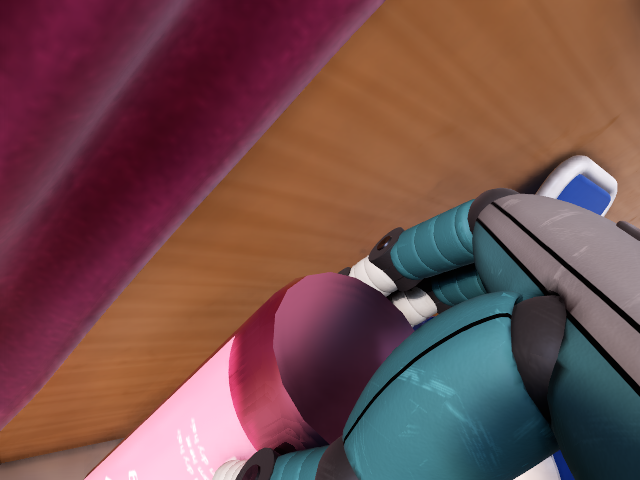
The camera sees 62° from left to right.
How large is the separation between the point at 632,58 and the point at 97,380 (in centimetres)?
39.4

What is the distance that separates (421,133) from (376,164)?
28mm

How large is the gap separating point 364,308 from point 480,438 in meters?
0.069

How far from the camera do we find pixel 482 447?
7.4cm

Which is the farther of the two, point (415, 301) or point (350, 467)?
point (415, 301)

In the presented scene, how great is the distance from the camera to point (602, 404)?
0.060m

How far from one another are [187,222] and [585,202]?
1.074 ft

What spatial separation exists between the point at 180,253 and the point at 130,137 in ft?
0.356

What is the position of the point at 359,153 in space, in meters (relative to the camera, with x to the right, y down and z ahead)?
(0.020, -0.044, 0.272)

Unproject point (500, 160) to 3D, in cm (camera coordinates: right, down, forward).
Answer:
(11.7, -5.2, 34.9)

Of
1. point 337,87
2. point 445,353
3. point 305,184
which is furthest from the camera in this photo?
point 305,184

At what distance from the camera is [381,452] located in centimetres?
8.1

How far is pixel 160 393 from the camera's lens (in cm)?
44.5

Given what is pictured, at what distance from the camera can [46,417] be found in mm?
386

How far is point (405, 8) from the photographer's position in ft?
0.667

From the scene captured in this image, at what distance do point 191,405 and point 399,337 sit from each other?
0.191 ft

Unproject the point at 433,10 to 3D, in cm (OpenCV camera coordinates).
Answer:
(4.4, -9.0, 21.0)

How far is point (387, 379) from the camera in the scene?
0.274ft

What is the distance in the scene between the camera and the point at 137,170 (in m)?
0.188

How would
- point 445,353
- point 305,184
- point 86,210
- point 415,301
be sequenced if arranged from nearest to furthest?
point 445,353
point 415,301
point 86,210
point 305,184

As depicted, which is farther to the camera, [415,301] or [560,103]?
[560,103]

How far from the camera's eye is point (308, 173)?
0.879 feet

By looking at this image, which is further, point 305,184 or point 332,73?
point 305,184
